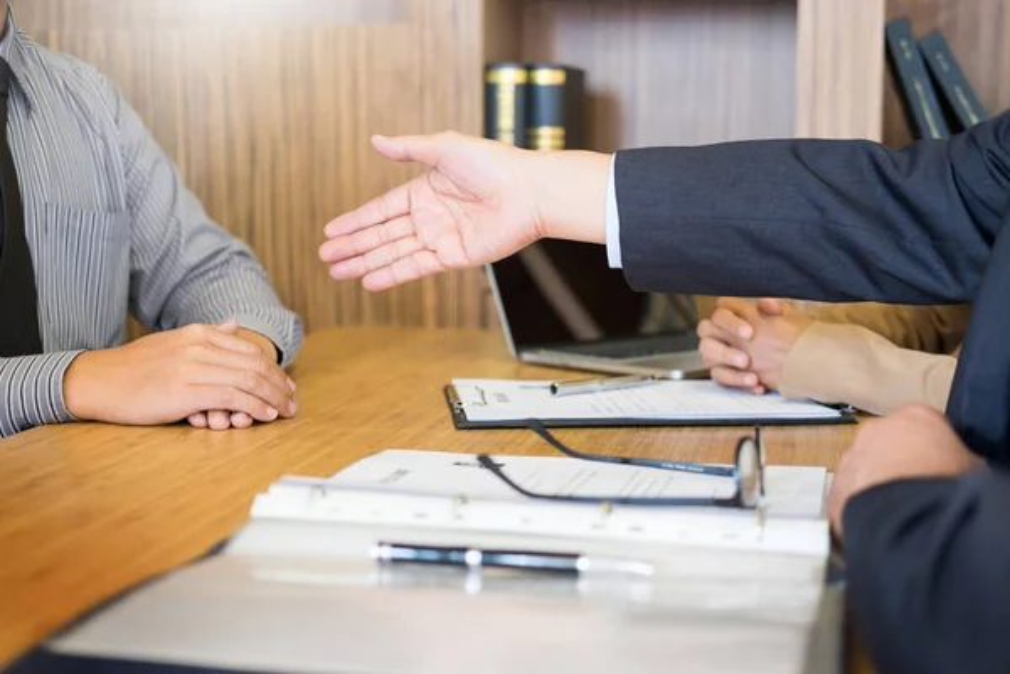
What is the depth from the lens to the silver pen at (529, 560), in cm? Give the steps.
Edge pixels: (371, 552), (654, 568)
Physical span across the line of sight ≈ 15.4 cm
Span in pixels = √((654 - 371)² + (568 - 552)²) = 283 px
Focal length ≈ 1260 px
Depth = focal length × physical span / span in pixels = 1260 × 15.4 / 283 = 68.6 cm
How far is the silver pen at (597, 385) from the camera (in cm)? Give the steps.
Edge pixels: (548, 389), (659, 380)
Physical span across the line of sight ≈ 11.8 cm
Span in pixels = √((659 - 548)² + (389 - 380)²) = 111 px
Depth = focal length × physical span / span in pixels = 1260 × 11.8 / 111 = 133.9 cm
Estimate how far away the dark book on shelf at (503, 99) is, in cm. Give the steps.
Edge pixels: (507, 62), (507, 143)
Physical span across the line of sight ≈ 12.4 cm
Span in pixels = 143 - 62 = 81 px
Depth = focal length × physical span / span in pixels = 1260 × 12.4 / 81 = 192.9 cm
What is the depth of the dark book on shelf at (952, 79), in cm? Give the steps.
Edge pixels: (926, 35), (976, 124)
Physical span across the line of sight ≈ 15.3 cm
Span in pixels = √((976 - 926)² + (124 - 35)²) = 102 px
Depth = focal length × physical span / span in pixels = 1260 × 15.3 / 102 = 189.0 cm
